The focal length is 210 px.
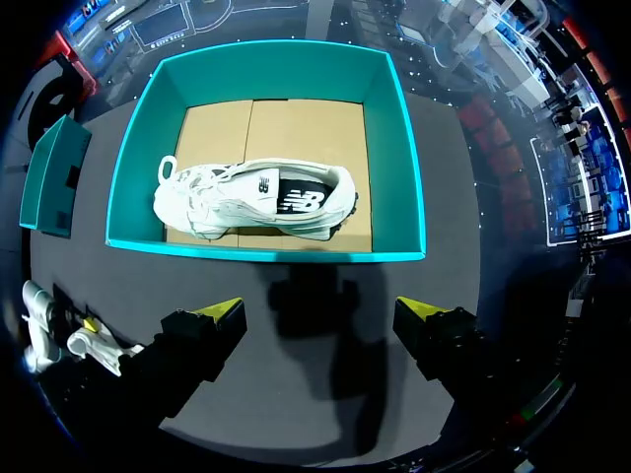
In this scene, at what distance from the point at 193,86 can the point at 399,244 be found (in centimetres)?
42.4

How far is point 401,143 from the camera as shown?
0.225 m

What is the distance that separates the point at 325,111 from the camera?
13.51 inches

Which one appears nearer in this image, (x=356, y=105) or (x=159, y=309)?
(x=159, y=309)

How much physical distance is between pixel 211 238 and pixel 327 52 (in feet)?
1.106

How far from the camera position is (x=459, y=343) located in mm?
61

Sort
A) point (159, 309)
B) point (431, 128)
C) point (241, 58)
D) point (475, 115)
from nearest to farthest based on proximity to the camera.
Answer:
point (241, 58)
point (159, 309)
point (431, 128)
point (475, 115)

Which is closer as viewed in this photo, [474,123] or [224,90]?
[224,90]

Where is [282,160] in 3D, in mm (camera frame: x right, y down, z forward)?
(-43, -76, 227)

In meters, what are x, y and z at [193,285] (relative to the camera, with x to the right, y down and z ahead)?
(-0.207, 0.095, 0.288)

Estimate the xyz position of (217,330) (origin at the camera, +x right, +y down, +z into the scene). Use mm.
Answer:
(-44, 44, 73)

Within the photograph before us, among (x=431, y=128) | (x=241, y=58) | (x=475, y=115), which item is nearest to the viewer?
(x=241, y=58)

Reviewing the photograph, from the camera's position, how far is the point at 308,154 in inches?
13.02

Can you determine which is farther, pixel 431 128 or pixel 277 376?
pixel 431 128

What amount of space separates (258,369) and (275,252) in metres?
0.253

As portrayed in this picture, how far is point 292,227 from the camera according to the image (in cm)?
23.8

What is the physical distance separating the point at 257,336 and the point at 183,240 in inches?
7.75

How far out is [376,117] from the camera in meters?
0.294

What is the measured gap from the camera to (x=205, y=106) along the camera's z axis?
31.6cm

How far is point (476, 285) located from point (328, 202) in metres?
0.398

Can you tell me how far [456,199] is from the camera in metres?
0.371

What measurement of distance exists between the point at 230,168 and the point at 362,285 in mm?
260

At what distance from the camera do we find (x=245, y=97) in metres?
0.317
